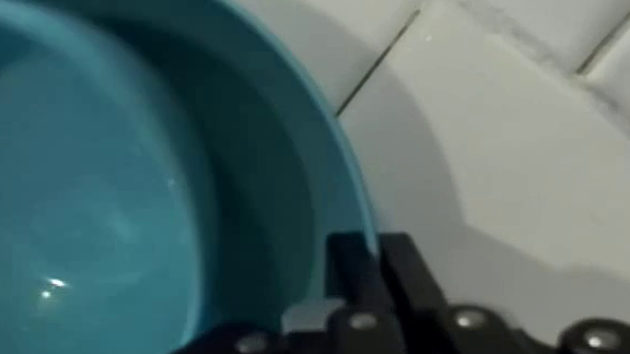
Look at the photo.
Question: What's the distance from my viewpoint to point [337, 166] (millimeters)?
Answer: It's about 170 mm away.

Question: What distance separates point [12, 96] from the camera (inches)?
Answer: Approximately 6.9 in.

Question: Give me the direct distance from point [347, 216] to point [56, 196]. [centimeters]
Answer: Just about 7.0 cm.

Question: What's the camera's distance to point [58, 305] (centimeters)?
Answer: Somewhere near 18.7 cm.

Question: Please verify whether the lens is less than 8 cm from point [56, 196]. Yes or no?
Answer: no

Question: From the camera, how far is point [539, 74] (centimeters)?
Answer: Roughly 18.6 cm from the viewpoint.

